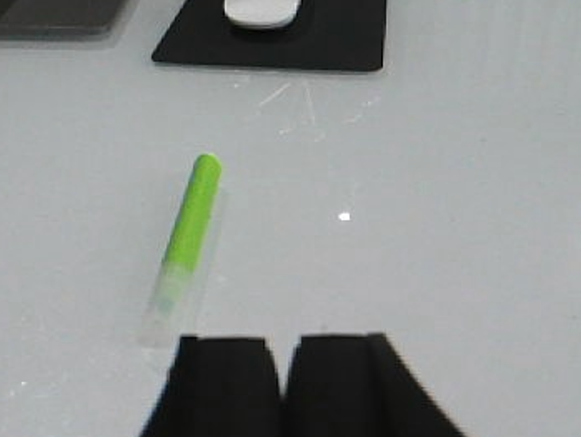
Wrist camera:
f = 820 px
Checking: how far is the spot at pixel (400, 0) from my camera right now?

Maybe 668 mm.

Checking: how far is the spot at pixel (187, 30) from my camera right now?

Maybe 615 mm.

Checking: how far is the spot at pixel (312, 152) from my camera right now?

Maybe 472 mm.

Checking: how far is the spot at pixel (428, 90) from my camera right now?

Maybe 534 mm.

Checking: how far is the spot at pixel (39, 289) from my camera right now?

Maybe 374 mm.

